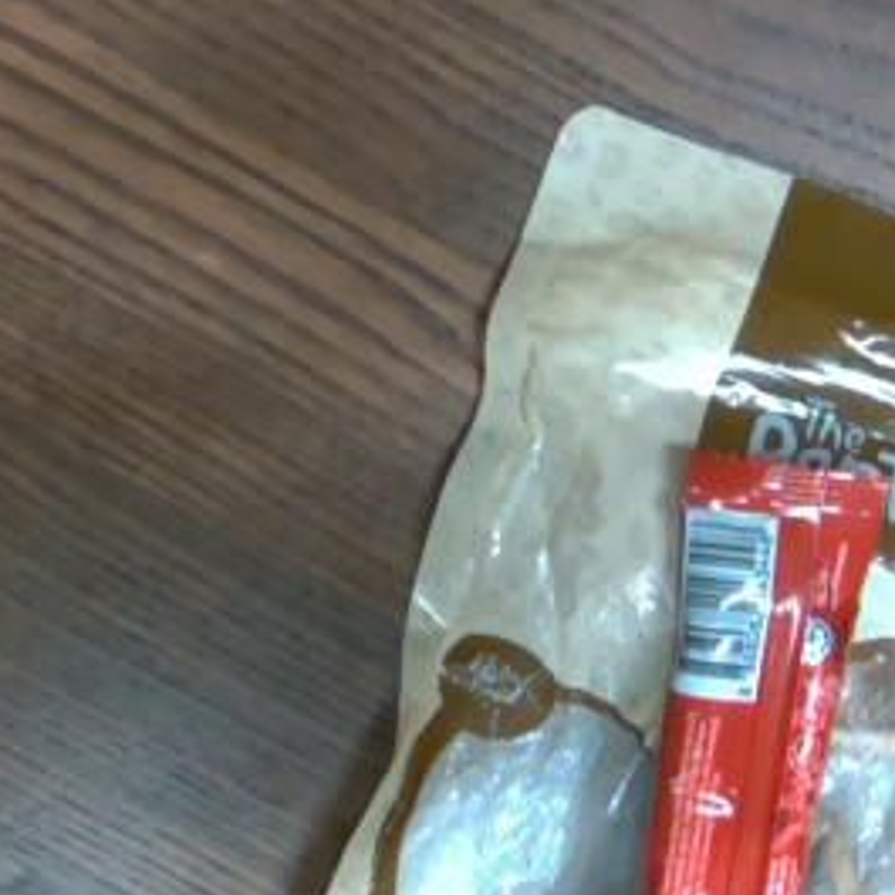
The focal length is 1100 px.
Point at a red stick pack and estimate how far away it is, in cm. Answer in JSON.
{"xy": [778, 518], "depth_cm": 18.7}
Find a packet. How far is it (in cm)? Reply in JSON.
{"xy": [734, 315], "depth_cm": 19.7}
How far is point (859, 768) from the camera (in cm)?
20.4
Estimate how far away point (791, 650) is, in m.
0.189
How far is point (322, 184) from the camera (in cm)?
21.0
